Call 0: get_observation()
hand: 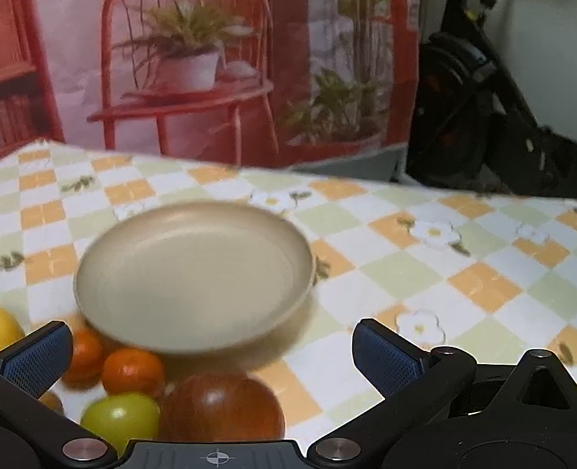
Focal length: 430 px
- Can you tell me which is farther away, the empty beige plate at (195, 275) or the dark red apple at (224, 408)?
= empty beige plate
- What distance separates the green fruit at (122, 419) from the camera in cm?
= 19.9
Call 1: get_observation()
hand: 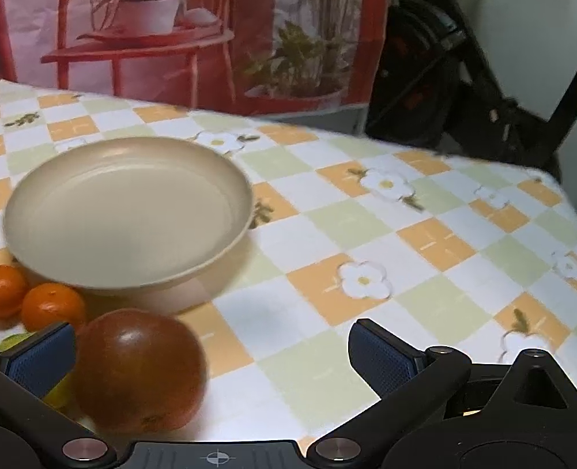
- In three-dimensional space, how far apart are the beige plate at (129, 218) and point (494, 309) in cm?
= 29.0
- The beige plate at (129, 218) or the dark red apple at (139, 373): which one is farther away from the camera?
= beige plate
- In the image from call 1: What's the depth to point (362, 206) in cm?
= 38.0
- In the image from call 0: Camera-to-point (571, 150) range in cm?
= 91.9
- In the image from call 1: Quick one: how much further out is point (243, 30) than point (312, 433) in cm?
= 76.7
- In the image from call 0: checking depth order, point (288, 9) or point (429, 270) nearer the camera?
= point (429, 270)
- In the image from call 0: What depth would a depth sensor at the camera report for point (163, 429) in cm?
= 19.8
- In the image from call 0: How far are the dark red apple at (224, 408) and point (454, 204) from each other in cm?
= 37.8
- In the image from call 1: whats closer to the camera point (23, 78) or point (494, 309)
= point (494, 309)
